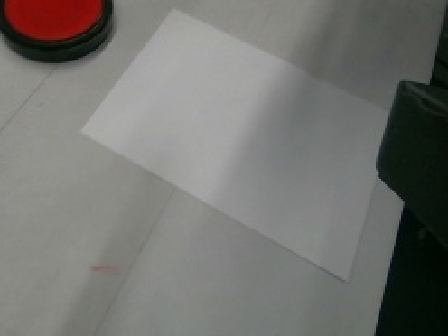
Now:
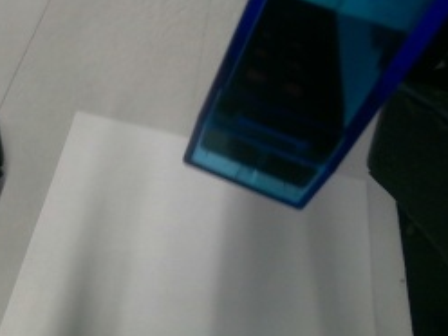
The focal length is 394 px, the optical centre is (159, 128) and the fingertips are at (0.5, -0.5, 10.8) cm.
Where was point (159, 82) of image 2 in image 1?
[242, 4]
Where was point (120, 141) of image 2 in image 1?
[200, 35]
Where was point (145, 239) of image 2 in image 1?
[200, 100]
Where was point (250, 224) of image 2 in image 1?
[289, 97]
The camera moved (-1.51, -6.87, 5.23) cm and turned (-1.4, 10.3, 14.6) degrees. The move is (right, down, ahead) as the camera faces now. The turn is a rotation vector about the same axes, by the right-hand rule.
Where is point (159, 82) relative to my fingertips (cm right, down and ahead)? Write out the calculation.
Same point in image 1: (242, 4)
Lens distortion: small
Corrected for the turn = (242, 4) rotated by (1.4, -10.3, -14.6) degrees = (136, -13)
Disparity in y = -13 - 82 = -95 px
Pixels from centre = -13 - 128 = -141 px
Depth = (focal length * move down - pixels from centre * move ahead) / disparity = (394 * (-6.87) - (-141) * 5.23) / (-95) = (-2706.78 - (-737.43)) / (-95) = -1969.35 / (-95) = 20.7 cm
Right of the camera = (x - centre x) * depth / focal length = (159 - 159) * 20.7 / 394 = 0.0 cm
Down from the camera = (y - centre y) * depth / focal length = (82 - 128) * 20.7 / 394 = -2.4 cm
Offset = (right, down, depth) - fingertips = (0.0, -2.4, 20.7) - (0.5, -0.5, 10.8) = (-0.5, -1.9, 9.9) cm
Is that point where the fingertips would close? no
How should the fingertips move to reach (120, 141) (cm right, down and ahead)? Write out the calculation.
Same point in image 1: (200, 35)
Lens distortion: small
Corrected for the turn = (200, 35) rotated by (1.4, -10.3, -14.6) degrees = (104, 26)
Disparity in y = 26 - 141 = -115 px
Pixels from centre = 26 - 128 = -102 px
Depth = (focal length * move down - pixels from centre * move ahead) / disparity = (394 * (-6.87) - (-102) * 5.23) / (-115) = (-2706.78 - (-533.46)) / (-115) = -2173.32 / (-115) = 18.9 cm
Right of the camera = (x - centre x) * depth / focal length = (120 - 159) * 18.9 / 394 = -1.9 cm
Down from the camera = (y - centre y) * depth / focal length = (141 - 128) * 18.9 / 394 = 0.6 cm
Offset = (right, down, depth) - fingertips = (-1.9, 0.6, 18.9) - (0.5, -0.5, 10.8) = (-2.4, 1.1, 8.1) cm
Is that point where the fingertips would close? no
